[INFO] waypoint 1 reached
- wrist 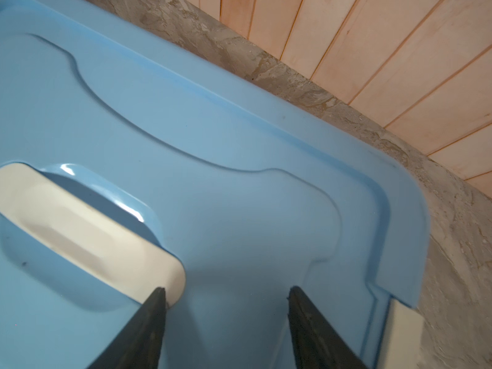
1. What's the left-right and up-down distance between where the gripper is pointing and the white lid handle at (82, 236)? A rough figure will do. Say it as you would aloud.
Left: seven centimetres; up: two centimetres.
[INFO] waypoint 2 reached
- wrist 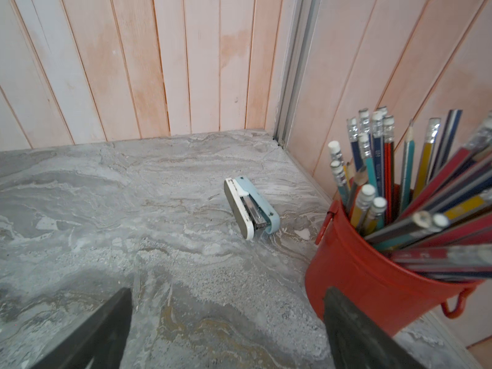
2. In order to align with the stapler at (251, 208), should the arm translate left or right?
Right.
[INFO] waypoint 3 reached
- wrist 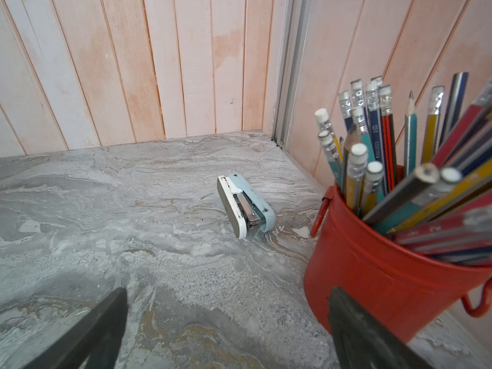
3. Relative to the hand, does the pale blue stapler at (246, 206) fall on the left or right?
Right.
